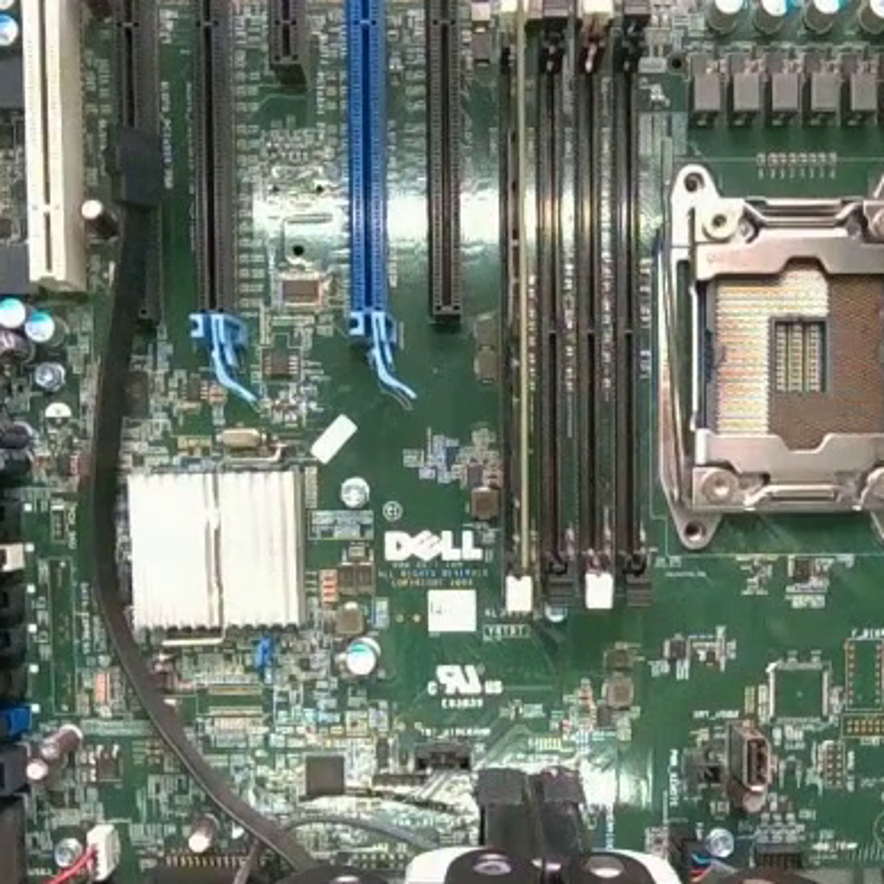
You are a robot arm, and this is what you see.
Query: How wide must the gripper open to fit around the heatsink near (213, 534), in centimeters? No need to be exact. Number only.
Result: 4
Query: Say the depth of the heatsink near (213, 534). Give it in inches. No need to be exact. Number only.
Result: 9
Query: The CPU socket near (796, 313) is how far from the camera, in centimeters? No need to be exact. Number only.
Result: 24
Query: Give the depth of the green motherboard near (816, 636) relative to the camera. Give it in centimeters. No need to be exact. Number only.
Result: 25
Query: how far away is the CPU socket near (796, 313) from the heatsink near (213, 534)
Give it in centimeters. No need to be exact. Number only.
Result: 17
